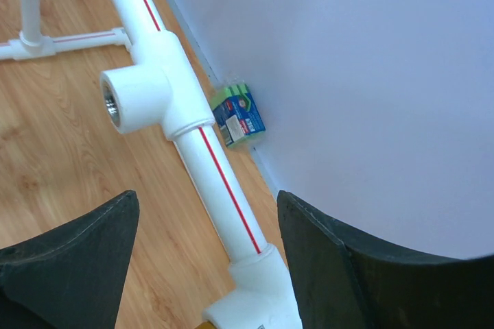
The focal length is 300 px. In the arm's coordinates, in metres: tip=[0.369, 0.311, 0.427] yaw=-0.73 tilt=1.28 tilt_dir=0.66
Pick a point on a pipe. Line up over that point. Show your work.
Pipe: pixel (217, 185)
Spot straight below the gripper: (89, 248)
Error right in the image ≈ 0.020 m
Error up in the image ≈ 0.012 m
Image right, in the arm's axes = (cos(yaw), sin(yaw)) = (cos(-0.73), sin(-0.73)) = (0.745, -0.667)
Image up, in the arm's axes = (-sin(yaw), cos(yaw)) = (0.667, 0.745)
Move = error right × image right + error up × image up = 0.020 × (0.745, -0.667) + 0.012 × (0.667, 0.745) = (0.023, -0.004) m
New position = tip + move = (0.369, 0.311) + (0.023, -0.004) = (0.392, 0.307) m
Length of the move = √(0.023² + (-0.004)²) = 0.023 m
Already lined up (within 0.02 m)? 0.023 ≥ 0.02, so no
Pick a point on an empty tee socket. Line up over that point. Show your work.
Empty tee socket: pixel (134, 96)
Spot straight below the gripper: (89, 248)
Error right in the image ≈ -0.034 m (measured parallel to the ground, though from here the point appears right of the landing spot)
Error up in the image ≈ 0.055 m
Image right, in the arm's axes = (cos(yaw), sin(yaw)) = (cos(-0.73), sin(-0.73)) = (0.745, -0.667)
Image up, in the arm's axes = (-sin(yaw), cos(yaw)) = (0.667, 0.745)
Move = error right × image right + error up × image up = -0.034 × (0.745, -0.667) + 0.055 × (0.667, 0.745) = (0.011, 0.064) m
New position = tip + move = (0.369, 0.311) + (0.011, 0.064) = (0.380, 0.375) m
Length of the move = √(0.011² + 0.064²) = 0.065 m
Already lined up (within 0.02 m)? 0.065 ≥ 0.02, so no
